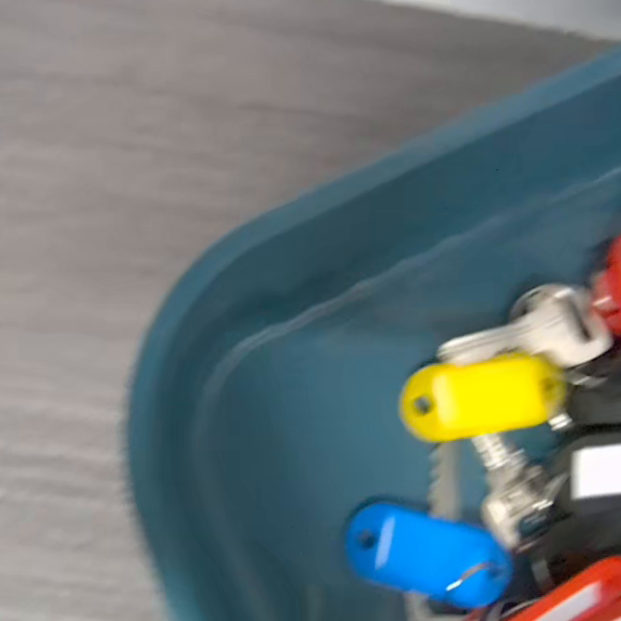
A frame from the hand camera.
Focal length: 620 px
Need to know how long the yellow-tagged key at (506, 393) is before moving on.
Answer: About 5.1 cm, I think.
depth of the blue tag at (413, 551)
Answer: 19.4 cm, roughly.
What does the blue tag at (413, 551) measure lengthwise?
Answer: Best guess, 5.2 cm.
